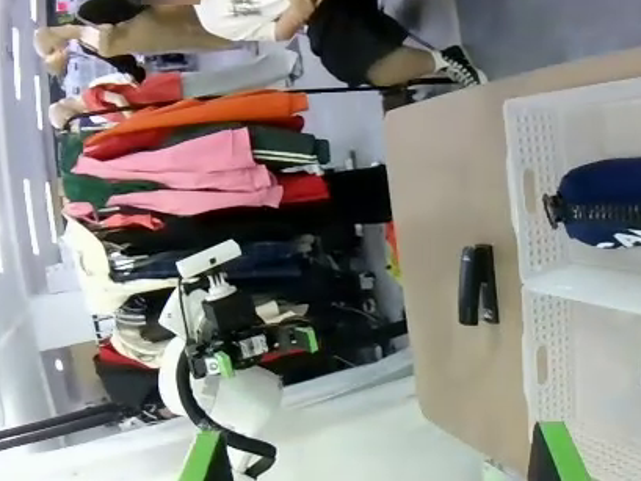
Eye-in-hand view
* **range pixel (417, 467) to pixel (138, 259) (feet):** 4.3
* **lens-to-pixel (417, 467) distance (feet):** 6.8
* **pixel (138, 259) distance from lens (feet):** 6.1
